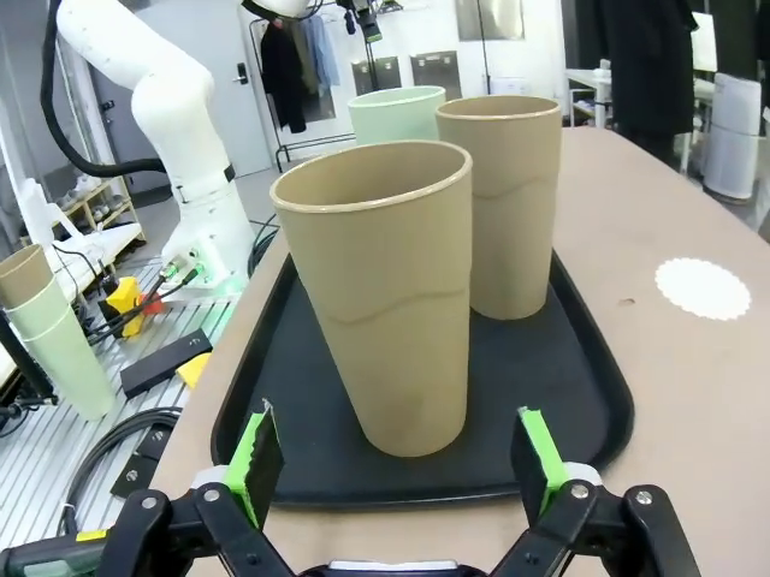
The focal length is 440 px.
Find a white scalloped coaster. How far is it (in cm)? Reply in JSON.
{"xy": [704, 289], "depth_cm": 31.7}
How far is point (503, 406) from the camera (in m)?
0.256
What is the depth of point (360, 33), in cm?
331.1
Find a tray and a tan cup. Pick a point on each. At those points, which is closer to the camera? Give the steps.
Tray: pixel (546, 361), depth ≈ 28.1 cm
Tan cup: pixel (375, 216), depth ≈ 14.5 cm
Compare the depths: 14.5 < 28.1
Closer: tan cup
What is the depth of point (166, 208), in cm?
366.9
